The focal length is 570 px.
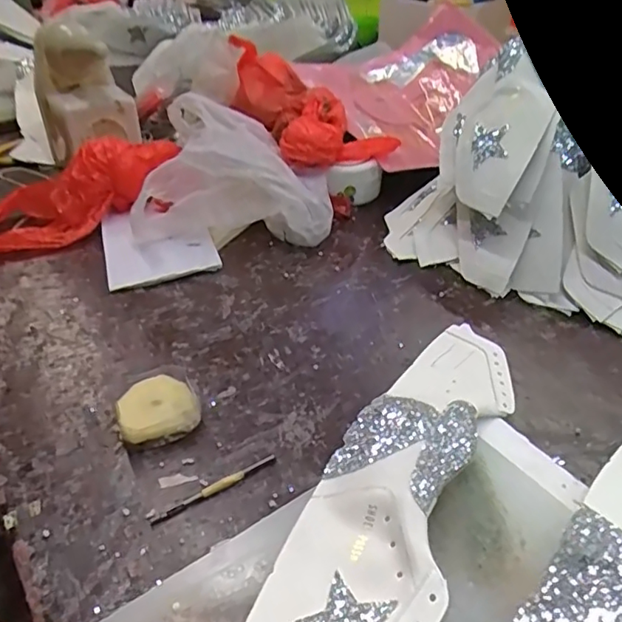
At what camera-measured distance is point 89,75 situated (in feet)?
2.722

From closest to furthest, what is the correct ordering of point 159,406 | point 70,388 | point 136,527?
point 136,527 → point 159,406 → point 70,388

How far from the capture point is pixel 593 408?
484 millimetres

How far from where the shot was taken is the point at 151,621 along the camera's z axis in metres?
0.304

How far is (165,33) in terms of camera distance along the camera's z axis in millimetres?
1407

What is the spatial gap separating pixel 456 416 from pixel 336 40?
34.56 inches

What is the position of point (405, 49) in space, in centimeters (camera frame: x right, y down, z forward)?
(16.1, -44.6, 97.0)

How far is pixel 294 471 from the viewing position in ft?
1.428

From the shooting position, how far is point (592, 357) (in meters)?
0.534

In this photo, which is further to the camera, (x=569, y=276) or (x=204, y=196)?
(x=204, y=196)

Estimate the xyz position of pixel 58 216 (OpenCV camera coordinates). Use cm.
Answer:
(-32.1, -12.1, 72.4)

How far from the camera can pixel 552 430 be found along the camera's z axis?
18.28 inches

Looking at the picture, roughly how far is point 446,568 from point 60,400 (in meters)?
0.350

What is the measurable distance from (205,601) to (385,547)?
0.339ft

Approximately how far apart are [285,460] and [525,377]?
0.228 metres

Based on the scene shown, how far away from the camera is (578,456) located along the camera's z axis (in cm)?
44.5

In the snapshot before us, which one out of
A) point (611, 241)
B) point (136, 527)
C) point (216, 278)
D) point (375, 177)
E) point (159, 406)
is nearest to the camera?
point (136, 527)

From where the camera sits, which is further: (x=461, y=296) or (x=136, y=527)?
(x=461, y=296)

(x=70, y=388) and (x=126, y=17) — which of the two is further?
(x=126, y=17)

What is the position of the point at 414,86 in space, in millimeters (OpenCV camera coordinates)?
(172, -371, 941)

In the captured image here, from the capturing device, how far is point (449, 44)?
95.0 cm

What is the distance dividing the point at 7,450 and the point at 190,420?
14.8 cm

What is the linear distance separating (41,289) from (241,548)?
1.427 ft
